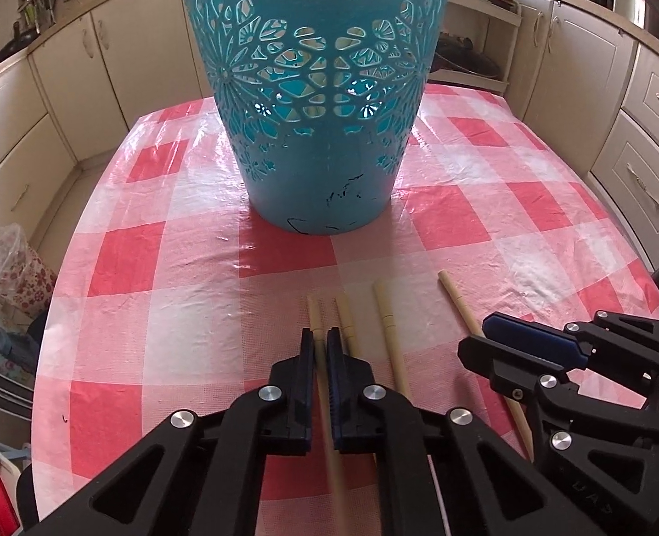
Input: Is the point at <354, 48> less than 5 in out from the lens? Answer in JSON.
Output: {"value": true}
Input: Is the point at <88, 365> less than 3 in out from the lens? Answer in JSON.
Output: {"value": false}
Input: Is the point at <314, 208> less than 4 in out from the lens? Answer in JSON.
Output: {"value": false}
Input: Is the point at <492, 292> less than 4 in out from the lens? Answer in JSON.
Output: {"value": false}
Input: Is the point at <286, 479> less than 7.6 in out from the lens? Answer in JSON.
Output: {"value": true}
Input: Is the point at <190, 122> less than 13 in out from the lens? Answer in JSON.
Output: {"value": true}
